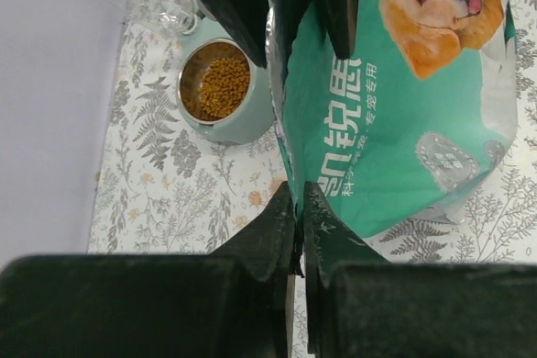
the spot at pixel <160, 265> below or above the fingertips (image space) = Below.
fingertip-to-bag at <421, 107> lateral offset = Right by 6 cm.
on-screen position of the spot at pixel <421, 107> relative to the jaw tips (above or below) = Above.
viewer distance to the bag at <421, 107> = 21 cm.
